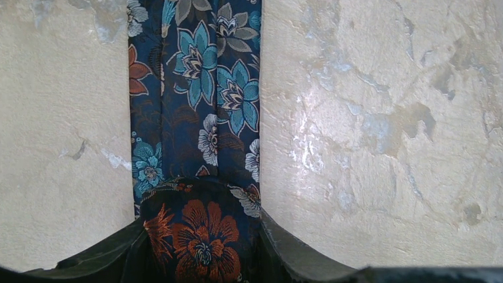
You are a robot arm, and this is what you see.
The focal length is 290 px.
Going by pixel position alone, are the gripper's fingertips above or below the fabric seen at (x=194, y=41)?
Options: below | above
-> below
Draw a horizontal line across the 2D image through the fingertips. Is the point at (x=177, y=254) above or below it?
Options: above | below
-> below
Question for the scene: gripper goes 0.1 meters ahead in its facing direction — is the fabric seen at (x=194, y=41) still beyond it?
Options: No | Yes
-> No
